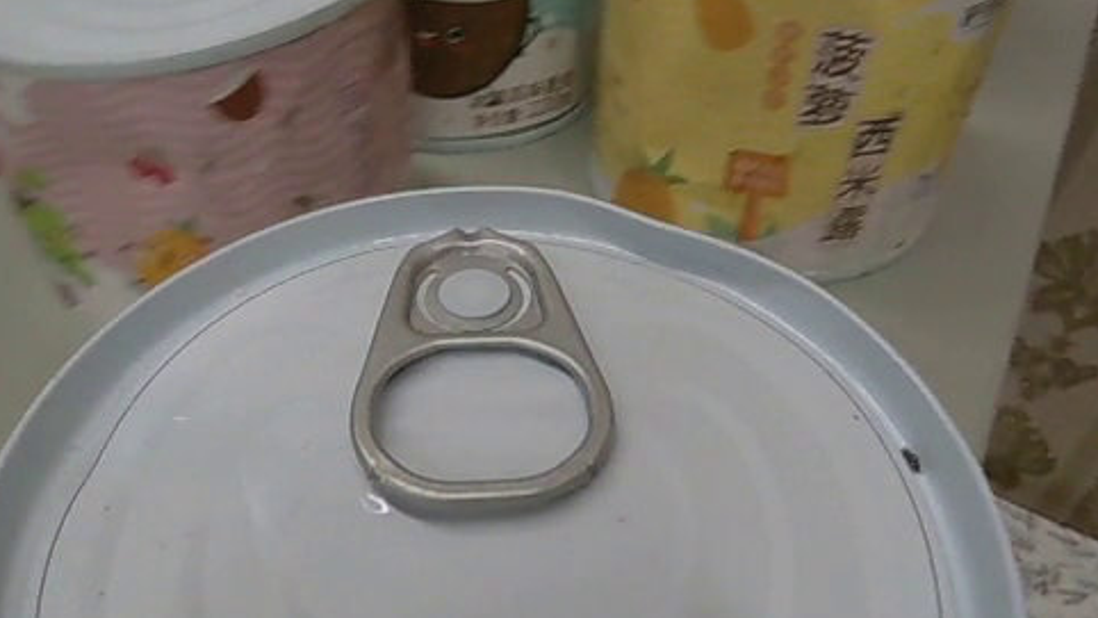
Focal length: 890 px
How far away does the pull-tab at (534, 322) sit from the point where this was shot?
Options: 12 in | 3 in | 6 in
3 in
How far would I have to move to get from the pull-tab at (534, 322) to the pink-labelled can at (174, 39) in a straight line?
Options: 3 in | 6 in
3 in
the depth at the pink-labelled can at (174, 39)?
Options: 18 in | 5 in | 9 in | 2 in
5 in
